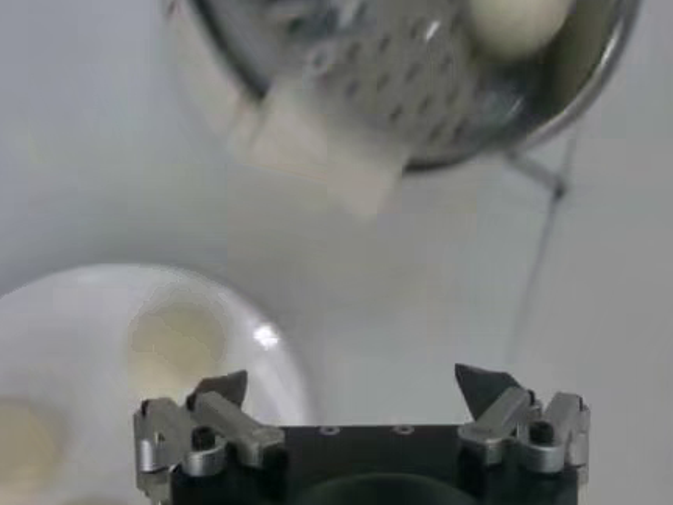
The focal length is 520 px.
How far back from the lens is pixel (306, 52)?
0.319 m
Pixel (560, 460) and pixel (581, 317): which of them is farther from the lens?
pixel (581, 317)
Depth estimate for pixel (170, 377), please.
0.428 m
